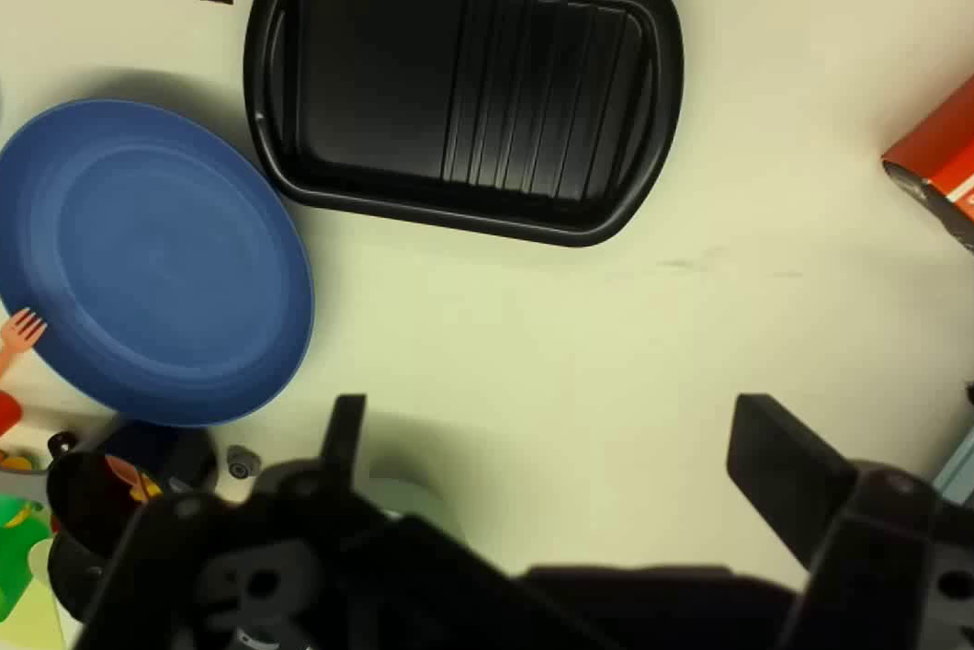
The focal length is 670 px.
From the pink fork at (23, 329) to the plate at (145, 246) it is 12cm.
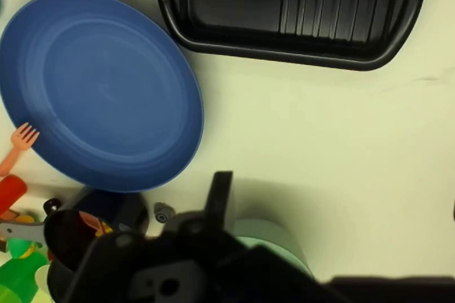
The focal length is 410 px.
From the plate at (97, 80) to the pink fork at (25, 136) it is 12cm.
